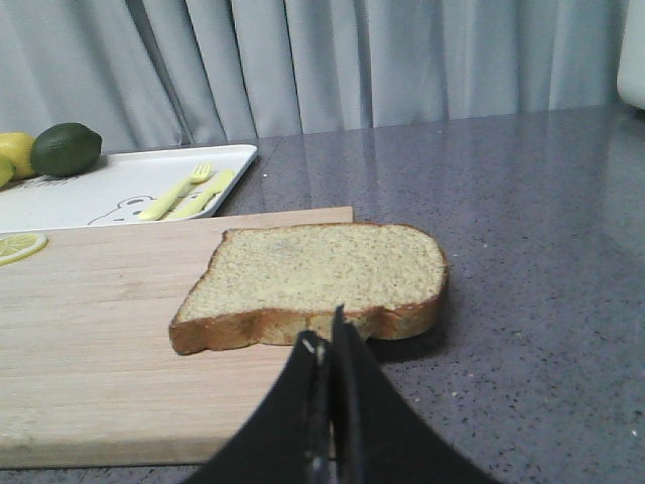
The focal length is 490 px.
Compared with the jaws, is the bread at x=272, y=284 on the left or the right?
Left.
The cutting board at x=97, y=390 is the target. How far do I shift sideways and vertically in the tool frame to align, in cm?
10.7 cm to the left / 8.1 cm down.
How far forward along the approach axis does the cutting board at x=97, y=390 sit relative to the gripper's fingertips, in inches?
Approx. 3.7 in.
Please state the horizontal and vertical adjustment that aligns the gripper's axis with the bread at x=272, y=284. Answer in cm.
3.0 cm to the left / 5.1 cm down.
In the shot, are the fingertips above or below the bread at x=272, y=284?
Below.
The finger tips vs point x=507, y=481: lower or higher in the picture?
Higher.
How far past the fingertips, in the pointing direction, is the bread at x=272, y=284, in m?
Approx. 0.144 m.
